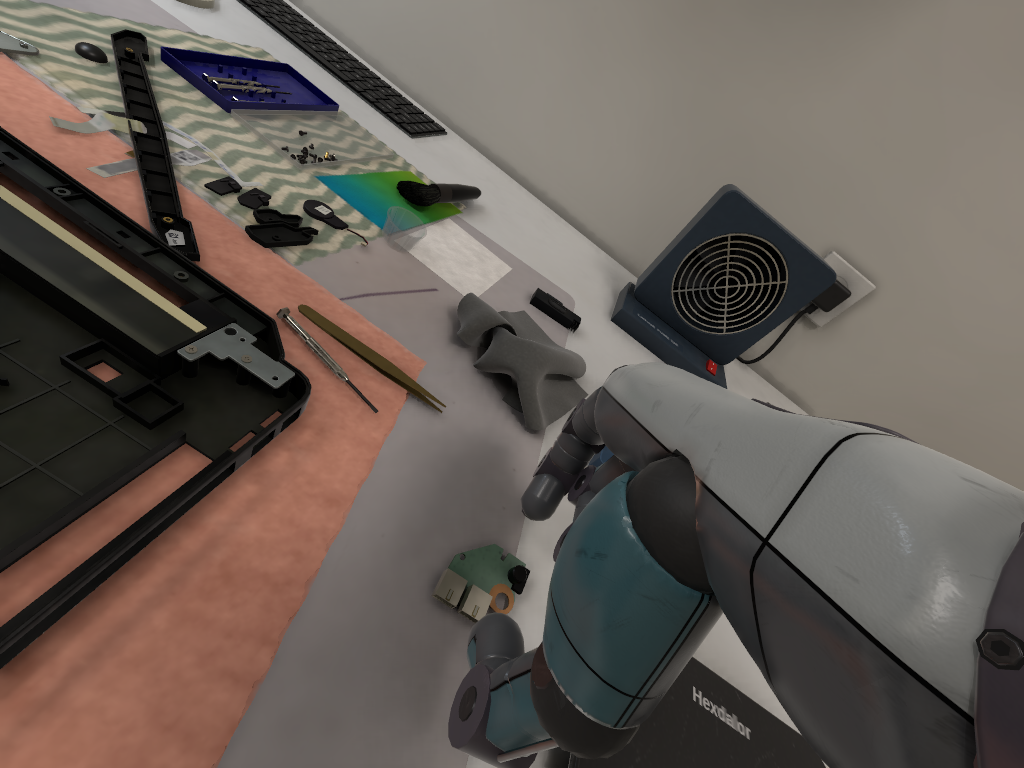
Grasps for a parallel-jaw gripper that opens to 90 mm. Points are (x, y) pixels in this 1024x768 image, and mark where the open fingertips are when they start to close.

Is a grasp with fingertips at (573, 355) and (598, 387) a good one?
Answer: No

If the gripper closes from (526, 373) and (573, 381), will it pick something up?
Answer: No

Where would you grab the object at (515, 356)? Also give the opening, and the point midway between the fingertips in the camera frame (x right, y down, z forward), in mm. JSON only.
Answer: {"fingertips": [[500, 414], [544, 405]], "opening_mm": 48, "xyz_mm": [9, 19, 304]}

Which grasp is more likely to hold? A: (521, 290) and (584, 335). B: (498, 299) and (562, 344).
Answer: A

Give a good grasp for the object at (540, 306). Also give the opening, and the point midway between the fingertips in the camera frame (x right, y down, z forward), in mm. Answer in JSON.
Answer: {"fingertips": [[523, 293], [581, 331]], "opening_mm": 76, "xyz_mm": [44, -75, 437]}

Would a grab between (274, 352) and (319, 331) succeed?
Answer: No

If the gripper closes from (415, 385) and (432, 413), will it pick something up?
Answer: No

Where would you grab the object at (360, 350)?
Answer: [[366, 380], [395, 356]]

